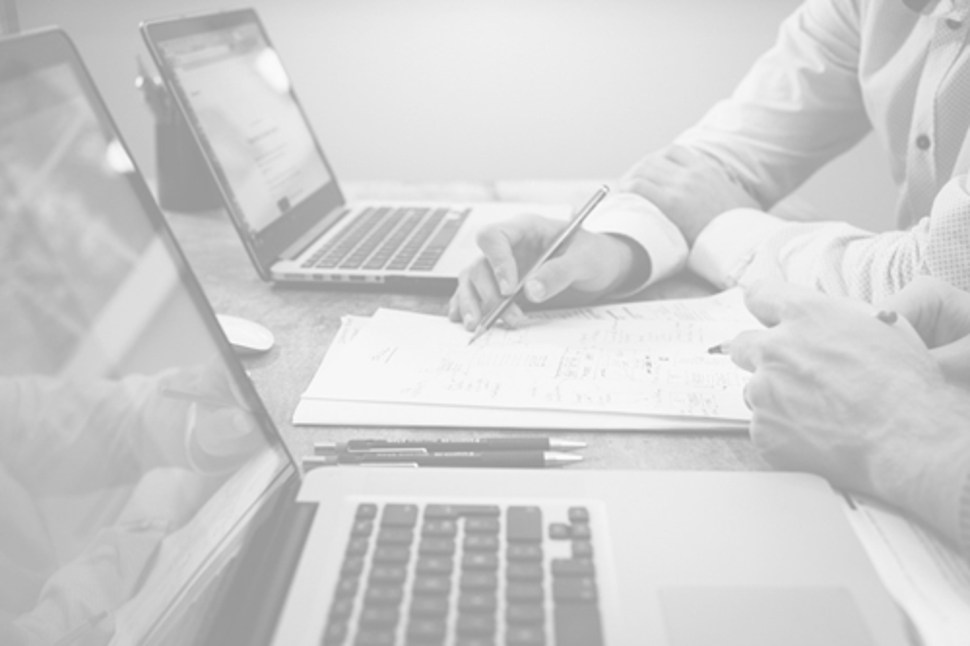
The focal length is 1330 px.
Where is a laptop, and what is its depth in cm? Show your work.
Location: (301, 173)
Opposite edges: (142, 33), (449, 290)
Size in the image = sqrt((449 - 142)^2 + (290 - 33)^2) = 400 px
Actual size ≈ 29.7 cm
Depth = focal length * actual size / size in the image = 1330 * 29.7 / 400 = 98.8 cm
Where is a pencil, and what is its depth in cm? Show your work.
Location: (540, 262)
Opposite edges: (468, 344), (608, 187)
Size in the image = sqrt((608 - 468)^2 + (344 - 187)^2) = 210 px
Actual size ≈ 13.1 cm
Depth = focal length * actual size / size in the image = 1330 * 13.1 / 210 = 83.0 cm
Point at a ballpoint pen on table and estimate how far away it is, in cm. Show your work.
Location: (451, 458)
Opposite edges: (303, 460), (581, 458)
Size in the image = sqrt((581 - 303)^2 + (460 - 458)^2) = 278 px
Actual size ≈ 13.8 cm
Depth = focal length * actual size / size in the image = 1330 * 13.8 / 278 = 66.0 cm
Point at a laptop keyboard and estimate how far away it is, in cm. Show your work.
Location: (466, 577)
Opposite edges: (338, 581), (594, 577)
Size in the image = sqrt((594 - 338)^2 + (581 - 577)^2) = 256 px
Actual size ≈ 10.9 cm
Depth = focal length * actual size / size in the image = 1330 * 10.9 / 256 = 56.6 cm
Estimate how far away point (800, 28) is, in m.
1.105
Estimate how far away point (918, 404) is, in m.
0.643
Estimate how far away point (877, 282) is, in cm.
82.8
